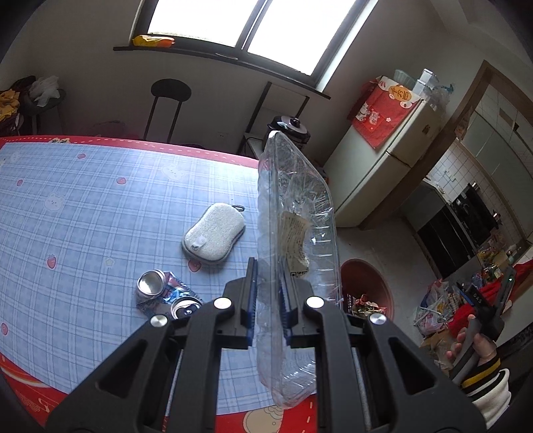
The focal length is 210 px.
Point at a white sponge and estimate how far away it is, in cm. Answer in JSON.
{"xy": [210, 239], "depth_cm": 37.6}
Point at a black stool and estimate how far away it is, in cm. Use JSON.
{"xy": [173, 89], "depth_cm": 87.4}
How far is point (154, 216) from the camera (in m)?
0.38
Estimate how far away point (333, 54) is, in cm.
122.0
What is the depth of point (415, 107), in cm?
99.4
